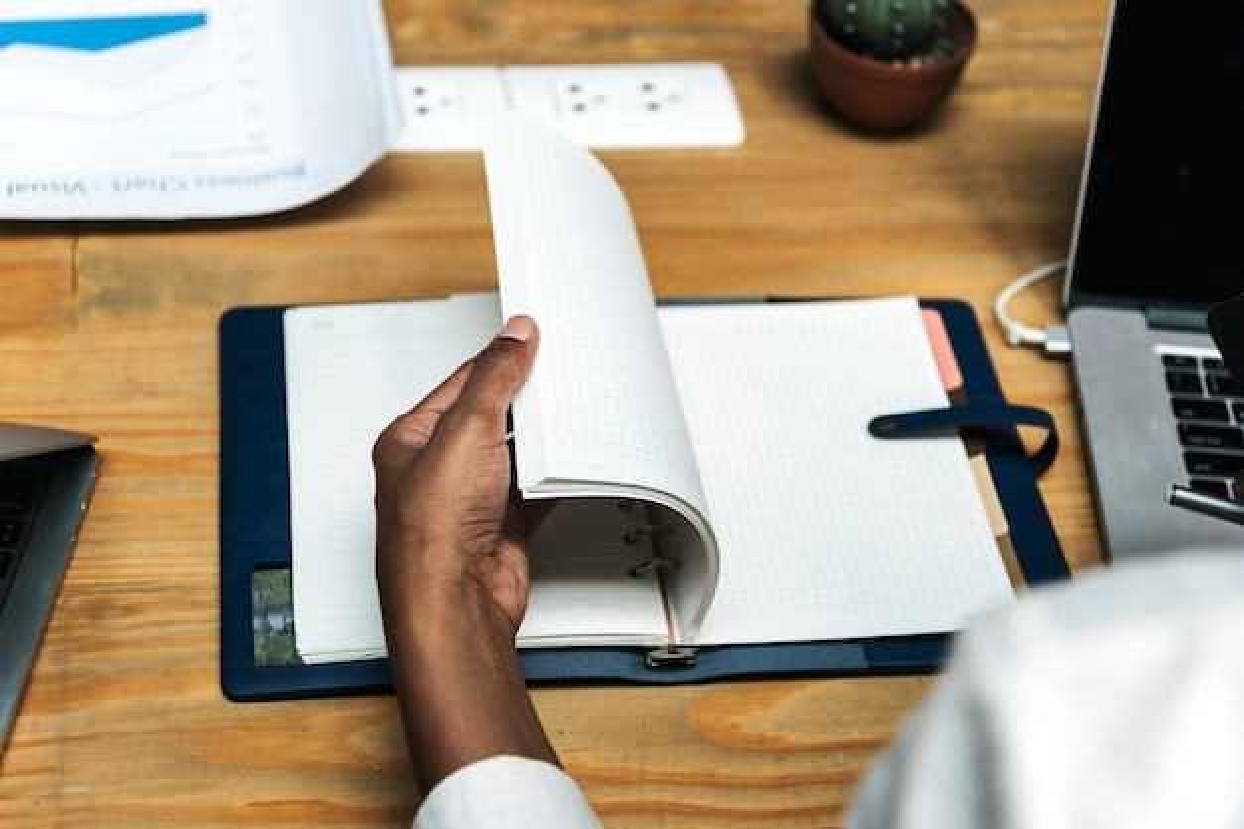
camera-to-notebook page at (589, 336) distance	94.5 centimeters
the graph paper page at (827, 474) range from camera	102.4 centimeters
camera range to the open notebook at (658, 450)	91.9 centimeters
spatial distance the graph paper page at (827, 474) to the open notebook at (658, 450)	13.0 centimeters
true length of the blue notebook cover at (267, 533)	34.5 centimeters
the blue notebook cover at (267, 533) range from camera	98.1 centimeters
